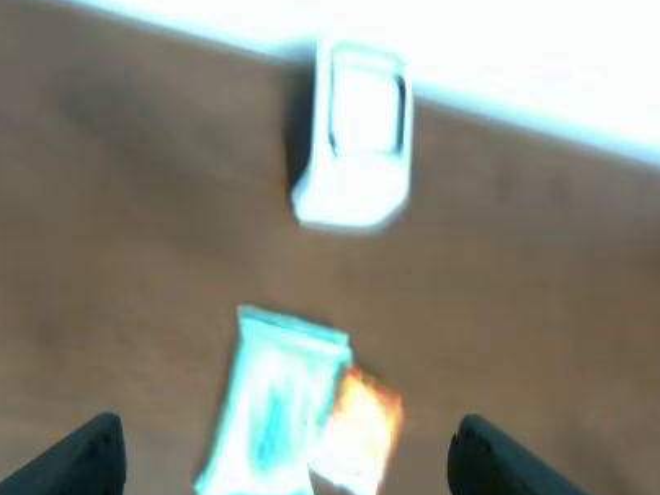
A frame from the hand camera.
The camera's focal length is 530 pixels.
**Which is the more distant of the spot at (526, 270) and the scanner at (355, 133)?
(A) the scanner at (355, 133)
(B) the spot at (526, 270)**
B

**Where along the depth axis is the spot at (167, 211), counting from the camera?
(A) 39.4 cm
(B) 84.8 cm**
A

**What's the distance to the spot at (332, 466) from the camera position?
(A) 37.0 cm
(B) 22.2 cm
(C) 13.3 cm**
A

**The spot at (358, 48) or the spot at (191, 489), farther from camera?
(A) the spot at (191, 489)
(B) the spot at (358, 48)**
B

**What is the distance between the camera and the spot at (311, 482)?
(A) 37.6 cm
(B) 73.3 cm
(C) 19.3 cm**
A

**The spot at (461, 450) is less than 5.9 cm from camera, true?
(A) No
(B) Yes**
A

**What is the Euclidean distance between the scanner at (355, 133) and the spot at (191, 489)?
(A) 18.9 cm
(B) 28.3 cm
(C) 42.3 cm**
B

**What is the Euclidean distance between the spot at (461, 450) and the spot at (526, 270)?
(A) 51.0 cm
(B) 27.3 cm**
A

